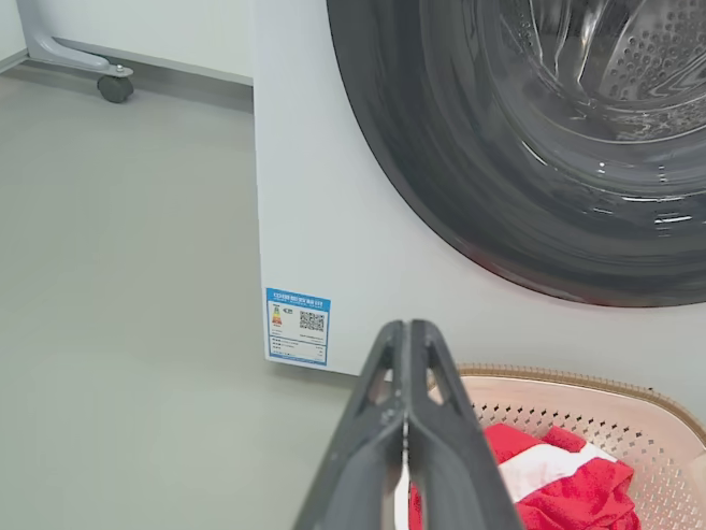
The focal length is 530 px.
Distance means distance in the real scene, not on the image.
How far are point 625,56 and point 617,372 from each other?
12.30 inches

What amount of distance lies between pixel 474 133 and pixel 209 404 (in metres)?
0.399

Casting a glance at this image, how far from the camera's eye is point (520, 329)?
51.1cm

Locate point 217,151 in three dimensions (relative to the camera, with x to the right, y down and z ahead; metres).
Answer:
(-0.246, -0.207, 1.016)

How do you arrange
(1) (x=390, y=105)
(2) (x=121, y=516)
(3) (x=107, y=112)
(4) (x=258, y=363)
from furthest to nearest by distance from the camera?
(3) (x=107, y=112) > (4) (x=258, y=363) > (2) (x=121, y=516) > (1) (x=390, y=105)

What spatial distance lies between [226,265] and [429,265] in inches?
15.02

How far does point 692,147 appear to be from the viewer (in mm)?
416

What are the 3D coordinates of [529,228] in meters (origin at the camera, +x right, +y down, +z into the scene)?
(0.144, -0.030, 0.423)

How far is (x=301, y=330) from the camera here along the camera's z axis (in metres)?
0.561

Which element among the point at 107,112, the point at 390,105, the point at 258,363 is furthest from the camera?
the point at 107,112

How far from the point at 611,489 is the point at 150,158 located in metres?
0.872

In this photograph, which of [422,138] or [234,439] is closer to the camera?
[422,138]

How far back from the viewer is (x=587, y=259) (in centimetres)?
42.9

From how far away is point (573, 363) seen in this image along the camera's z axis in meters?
0.532

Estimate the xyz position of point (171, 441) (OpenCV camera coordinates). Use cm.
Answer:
(-18.6, 18.2, 53.9)

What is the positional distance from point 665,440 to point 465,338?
219 millimetres

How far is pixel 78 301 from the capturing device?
2.221ft

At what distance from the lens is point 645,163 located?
418mm

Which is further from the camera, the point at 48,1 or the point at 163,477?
the point at 48,1

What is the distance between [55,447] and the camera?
0.519 meters

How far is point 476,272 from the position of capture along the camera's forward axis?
476 millimetres

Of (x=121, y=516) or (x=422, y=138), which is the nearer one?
(x=422, y=138)

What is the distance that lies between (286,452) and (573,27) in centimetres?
47.0
